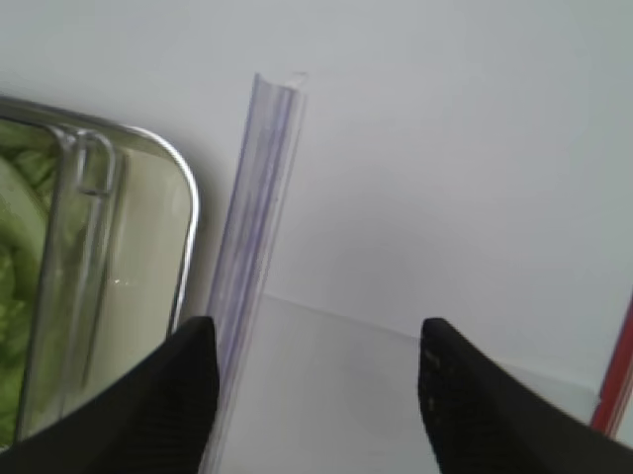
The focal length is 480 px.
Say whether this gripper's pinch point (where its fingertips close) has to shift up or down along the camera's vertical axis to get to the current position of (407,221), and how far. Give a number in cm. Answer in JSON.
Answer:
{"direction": "up", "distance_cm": 2.5}

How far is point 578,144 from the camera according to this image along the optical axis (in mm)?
199

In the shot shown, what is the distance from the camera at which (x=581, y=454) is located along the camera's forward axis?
0.212 ft

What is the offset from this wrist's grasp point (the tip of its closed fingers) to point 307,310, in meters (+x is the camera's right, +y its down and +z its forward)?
(-0.005, 0.015, 0.095)

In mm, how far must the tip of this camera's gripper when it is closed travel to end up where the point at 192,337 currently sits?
33

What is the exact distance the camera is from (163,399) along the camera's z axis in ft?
0.265

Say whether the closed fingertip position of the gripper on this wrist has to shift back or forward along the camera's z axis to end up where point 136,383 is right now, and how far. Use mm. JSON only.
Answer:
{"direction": "back", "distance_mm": 39}

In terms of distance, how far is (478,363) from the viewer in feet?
0.299

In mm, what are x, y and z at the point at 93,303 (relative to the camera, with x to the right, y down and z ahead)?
(-100, 36, 216)

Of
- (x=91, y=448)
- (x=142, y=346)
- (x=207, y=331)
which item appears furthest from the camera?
(x=142, y=346)

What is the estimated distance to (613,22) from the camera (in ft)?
0.630

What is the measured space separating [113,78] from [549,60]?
0.184 meters

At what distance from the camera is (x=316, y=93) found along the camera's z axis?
20.7 centimetres

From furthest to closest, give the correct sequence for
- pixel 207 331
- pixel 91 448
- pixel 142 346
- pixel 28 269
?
pixel 142 346 > pixel 28 269 > pixel 207 331 > pixel 91 448

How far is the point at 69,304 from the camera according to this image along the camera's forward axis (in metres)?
0.197

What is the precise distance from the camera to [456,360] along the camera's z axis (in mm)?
93

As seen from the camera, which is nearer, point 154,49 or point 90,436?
point 90,436

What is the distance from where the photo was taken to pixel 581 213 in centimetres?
20.2

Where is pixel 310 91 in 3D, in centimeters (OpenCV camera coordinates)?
(-0.4, -5.6, 20.7)

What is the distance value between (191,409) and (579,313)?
18.4cm

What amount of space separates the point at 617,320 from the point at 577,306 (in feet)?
0.057

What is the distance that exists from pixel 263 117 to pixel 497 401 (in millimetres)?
160

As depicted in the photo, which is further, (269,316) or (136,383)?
(269,316)

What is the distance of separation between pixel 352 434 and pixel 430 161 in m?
0.128

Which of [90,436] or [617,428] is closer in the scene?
[90,436]

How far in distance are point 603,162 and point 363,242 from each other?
10.3 cm

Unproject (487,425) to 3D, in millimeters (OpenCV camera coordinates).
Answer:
(25, 31, 74)
